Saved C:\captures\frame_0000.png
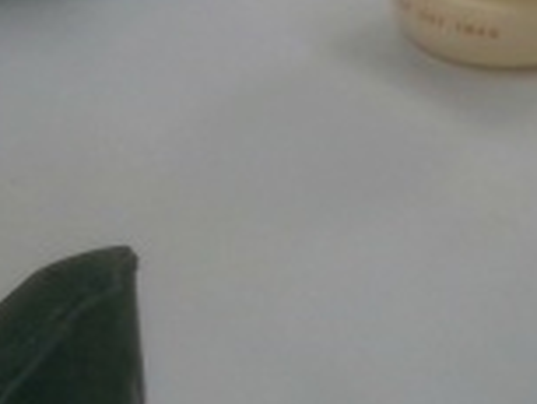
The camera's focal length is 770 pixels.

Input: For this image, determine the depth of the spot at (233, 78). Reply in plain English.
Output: About 13.2 inches.
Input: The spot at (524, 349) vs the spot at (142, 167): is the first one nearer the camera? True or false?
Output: True
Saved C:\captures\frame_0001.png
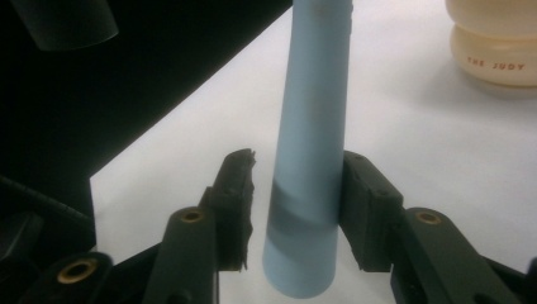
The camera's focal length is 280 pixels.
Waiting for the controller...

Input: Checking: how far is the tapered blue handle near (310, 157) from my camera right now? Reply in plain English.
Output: Looks like 3.5 inches.
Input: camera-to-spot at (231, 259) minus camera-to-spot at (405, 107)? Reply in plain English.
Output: -5.2 inches.
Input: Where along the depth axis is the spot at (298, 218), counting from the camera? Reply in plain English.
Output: I'd say 3.5 inches.
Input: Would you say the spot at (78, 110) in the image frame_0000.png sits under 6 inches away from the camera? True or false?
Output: False
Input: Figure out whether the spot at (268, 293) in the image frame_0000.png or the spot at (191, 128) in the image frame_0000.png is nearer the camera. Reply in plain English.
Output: That would be the spot at (268, 293) in the image frame_0000.png.
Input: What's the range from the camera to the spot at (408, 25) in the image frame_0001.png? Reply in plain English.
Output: Roughly 11.0 inches.
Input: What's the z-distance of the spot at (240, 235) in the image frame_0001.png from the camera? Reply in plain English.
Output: That's 3.0 inches.
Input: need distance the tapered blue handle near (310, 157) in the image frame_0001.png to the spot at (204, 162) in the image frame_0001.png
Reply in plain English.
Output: It's about 8.6 inches.
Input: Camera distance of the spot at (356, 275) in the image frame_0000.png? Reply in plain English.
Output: Estimated at 9.0 inches.
